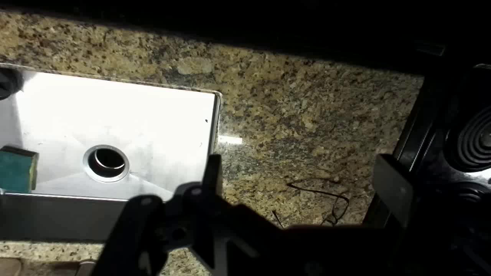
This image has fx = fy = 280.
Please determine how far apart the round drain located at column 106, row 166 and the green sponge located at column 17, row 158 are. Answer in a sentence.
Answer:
The direct distance between the round drain located at column 106, row 166 and the green sponge located at column 17, row 158 works out to 0.179 m.
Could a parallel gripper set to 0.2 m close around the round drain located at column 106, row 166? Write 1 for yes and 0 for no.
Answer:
1
